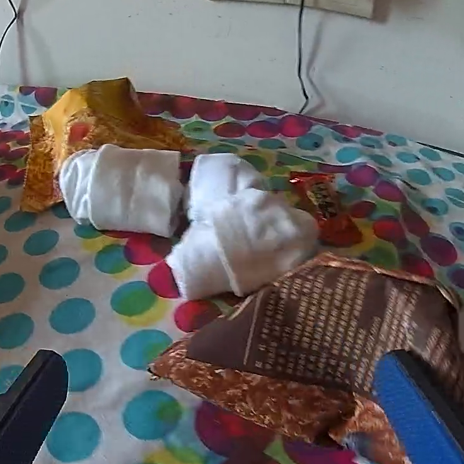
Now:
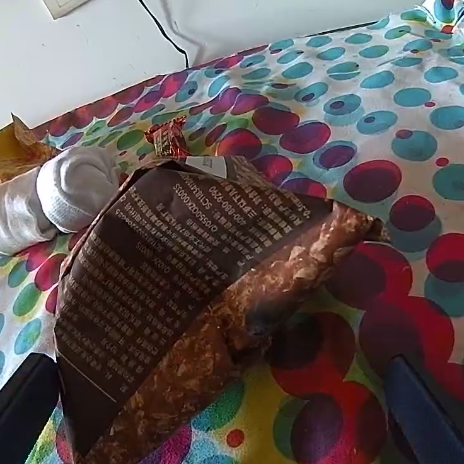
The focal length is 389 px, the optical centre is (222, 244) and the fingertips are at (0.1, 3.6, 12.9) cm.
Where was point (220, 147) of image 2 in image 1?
[374, 226]
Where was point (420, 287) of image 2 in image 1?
out of view
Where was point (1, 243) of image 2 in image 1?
[105, 216]
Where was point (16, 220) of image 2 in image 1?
[144, 201]
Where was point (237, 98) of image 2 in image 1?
[378, 181]
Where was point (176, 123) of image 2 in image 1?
[328, 178]
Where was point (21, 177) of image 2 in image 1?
[156, 153]
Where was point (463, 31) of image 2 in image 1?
out of view
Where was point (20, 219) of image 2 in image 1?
[150, 202]
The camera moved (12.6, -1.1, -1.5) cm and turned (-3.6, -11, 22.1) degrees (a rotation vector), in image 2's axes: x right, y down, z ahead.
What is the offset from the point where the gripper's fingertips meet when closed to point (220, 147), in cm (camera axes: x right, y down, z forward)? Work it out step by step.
Same point in image 1: (374, 226)
Lens distortion: small
Without the rotation = (374, 226) rotated by (3.6, 11, -22.1) degrees = (443, 122)
Parallax in x = 443 − 220 = 223 px
Pixels from centre = 443 − 222 = 221 px
Depth = (focal length × move right − pixels from centre × move ahead) / parallax = (389 × 12.6 − 221 × (-1.5)) / 223 = (4901.4 − (-331.5)) / 223 = 5232.9 / 223 = 23.5 cm
Right of the camera = (x − centre x) × depth / focal length = (220 − 222) × 23.5 / 389 = -0.1 cm
Down from the camera = (y − centre y) × depth / focal length = (147 − 244) × 23.5 / 389 = -5.9 cm
From the fingertips = (right, down, depth) − fingertips = (-0.1, -5.9, 23.5) − (0.1, 3.6, 12.9) = (-0.2, -9.5, 10.6) cm
Is that point where the fingertips would close? no
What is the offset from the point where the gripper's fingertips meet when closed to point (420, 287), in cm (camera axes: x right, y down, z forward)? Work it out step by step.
Same point in image 1: out of view, so can't triangulate
Depth by eye ≈ 12.7 cm
Right of the camera ≈ 7.2 cm
Down from the camera ≈ 1.5 cm
From the fingertips = (right, down, depth) − fingertips = (7.2, 1.5, 12.7) − (0.1, 3.6, 12.9) = (7.1, -2.1, -0.2) cm
Is that point where the fingertips would close? no
